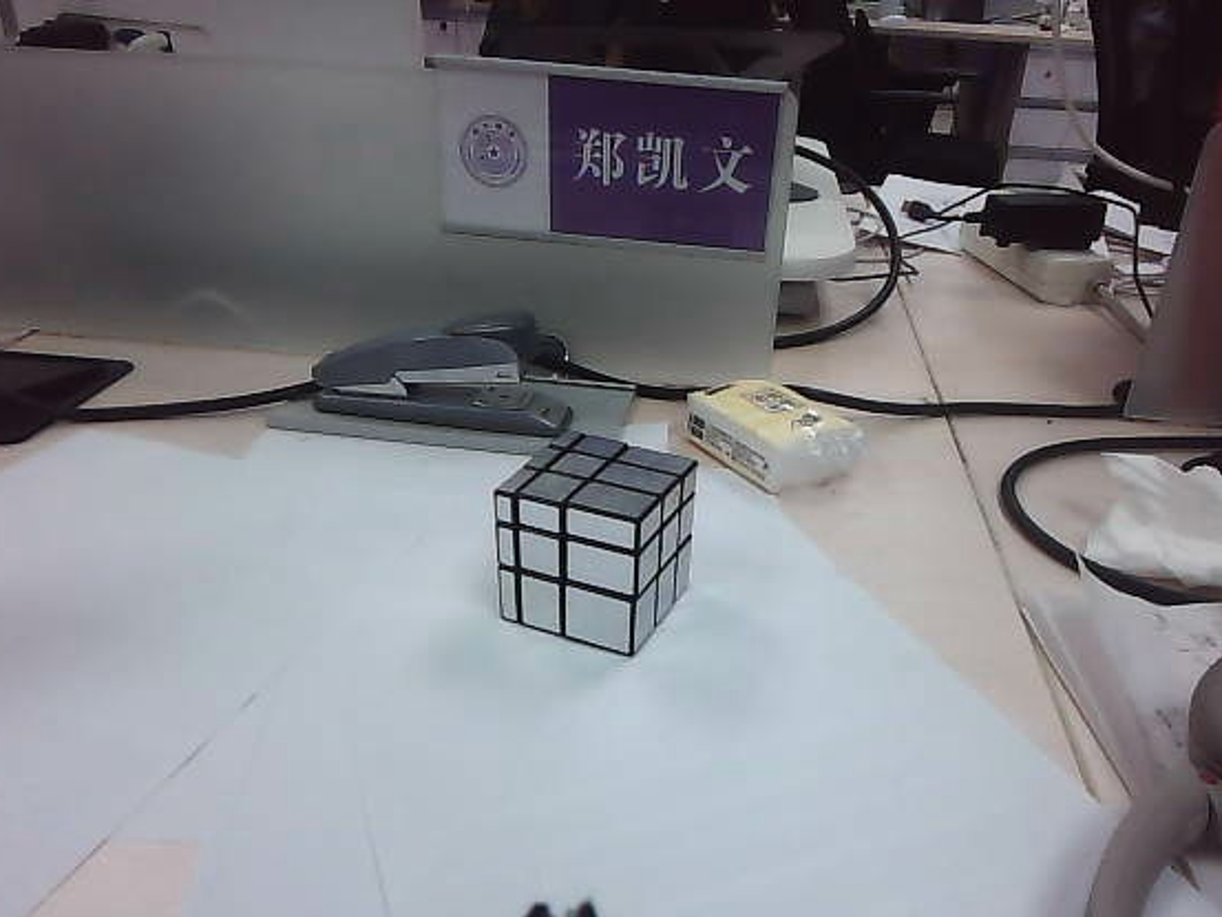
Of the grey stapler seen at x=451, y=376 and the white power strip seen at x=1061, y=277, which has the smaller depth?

The grey stapler is closer.

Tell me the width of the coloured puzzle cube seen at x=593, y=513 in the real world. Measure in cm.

That'd be about 7.8 cm.

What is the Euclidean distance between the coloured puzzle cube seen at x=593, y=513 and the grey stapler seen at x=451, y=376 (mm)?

My estimate is 207 mm.

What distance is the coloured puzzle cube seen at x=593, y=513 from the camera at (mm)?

The depth is 350 mm.

